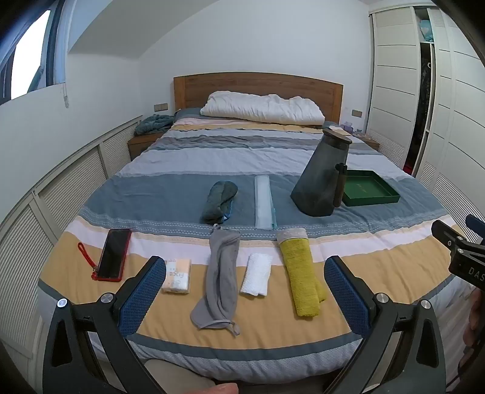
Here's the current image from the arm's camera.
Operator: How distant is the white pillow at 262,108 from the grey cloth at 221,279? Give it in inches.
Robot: 55.6 in
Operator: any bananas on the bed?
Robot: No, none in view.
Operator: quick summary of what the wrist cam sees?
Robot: A bed with striped bedding has a pitcher, a tray, several cloths and a few small items laid out on it, with gripper parts in the foreground.
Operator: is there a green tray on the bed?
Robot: Yes, a green tray is sitting on the right side of the bed.
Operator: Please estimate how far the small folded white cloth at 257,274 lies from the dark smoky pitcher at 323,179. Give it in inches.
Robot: 12.0 in
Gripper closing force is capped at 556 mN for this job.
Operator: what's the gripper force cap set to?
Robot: The gripper closing force is capped at 556 mN.
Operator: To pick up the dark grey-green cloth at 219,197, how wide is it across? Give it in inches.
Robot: 2.7 in
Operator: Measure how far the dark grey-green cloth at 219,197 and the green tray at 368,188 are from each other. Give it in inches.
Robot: 23.2 in
